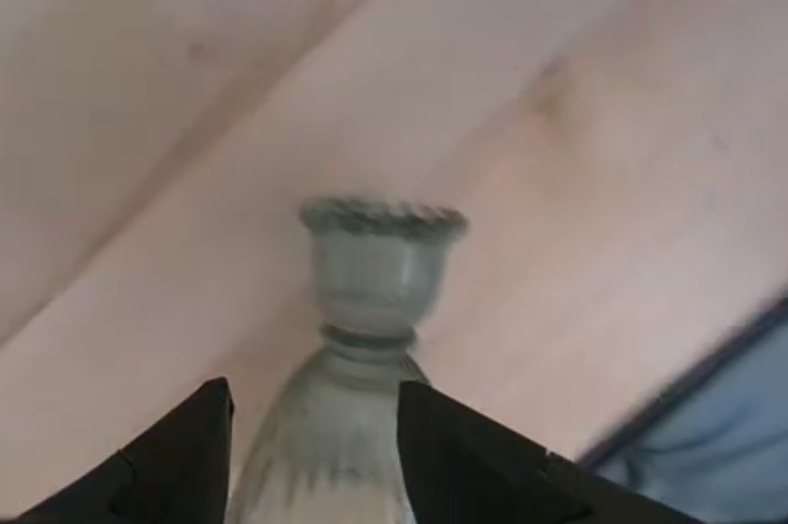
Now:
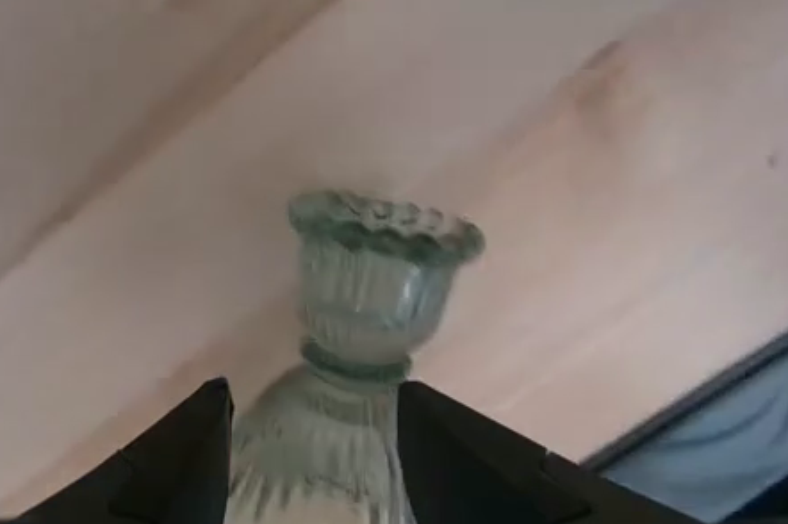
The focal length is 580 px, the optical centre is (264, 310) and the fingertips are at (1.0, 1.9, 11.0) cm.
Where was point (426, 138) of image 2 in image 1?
[414, 146]
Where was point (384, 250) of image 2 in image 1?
[383, 234]
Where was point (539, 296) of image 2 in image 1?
[527, 283]
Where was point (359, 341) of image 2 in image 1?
[370, 319]
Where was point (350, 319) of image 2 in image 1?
[360, 301]
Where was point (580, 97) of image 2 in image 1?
[539, 107]
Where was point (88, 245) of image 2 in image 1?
[131, 260]
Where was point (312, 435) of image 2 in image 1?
[336, 415]
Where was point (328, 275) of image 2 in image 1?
[338, 264]
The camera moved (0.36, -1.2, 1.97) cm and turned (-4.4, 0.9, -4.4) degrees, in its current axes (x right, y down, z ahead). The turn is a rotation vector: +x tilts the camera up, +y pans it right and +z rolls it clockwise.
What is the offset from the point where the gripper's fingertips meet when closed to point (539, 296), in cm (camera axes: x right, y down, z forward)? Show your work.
In image 1: (527, 283)
Lens distortion: small
Corrected for the turn = (527, 283) rotated by (4.4, -0.9, 4.4) degrees = (520, 258)
Disparity in y = 258 - 296 = -38 px
Pixels from centre = 258 - 310 = -52 px
Depth = (focal length * move down - pixels from centre * move ahead) / disparity = (580 * (-1.2) - (-52) * 1.97) / (-38) = (-696 - (-102.44)) / (-38) = -593.56 / (-38) = 15.6 cm
Right of the camera = (x - centre x) * depth / focal length = (539 - 264) * 15.6 / 580 = 7.4 cm
Down from the camera = (y - centre y) * depth / focal length = (296 - 310) * 15.6 / 580 = -0.4 cm
From the fingertips = (right, down, depth) - fingertips = (7.4, -0.4, 15.6) - (1.0, 1.9, 11.0) = (6.4, -2.3, 4.6) cm
If I closed now, would that point be between the fingertips? no
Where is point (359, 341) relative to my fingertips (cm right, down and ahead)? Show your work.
In image 1: (370, 319)
Lens distortion: small
Corrected for the turn = (370, 319) rotated by (4.4, -0.9, 4.4) degrees = (361, 282)
Disparity in y = 282 - 341 = -59 px
Pixels from centre = 282 - 310 = -28 px
Depth = (focal length * move down - pixels from centre * move ahead) / disparity = (580 * (-1.2) - (-28) * 1.97) / (-59) = (-696 - (-55.16)) / (-59) = -640.84 / (-59) = 10.9 cm
Right of the camera = (x - centre x) * depth / focal length = (359 - 264) * 10.9 / 580 = 1.8 cm
Down from the camera = (y - centre y) * depth / focal length = (341 - 310) * 10.9 / 580 = 0.6 cm
From the fingertips = (right, down, depth) - fingertips = (1.8, 0.6, 10.9) - (1.0, 1.9, 11.0) = (0.8, -1.3, -0.1) cm
If I closed now, would that point be between the fingertips? maybe
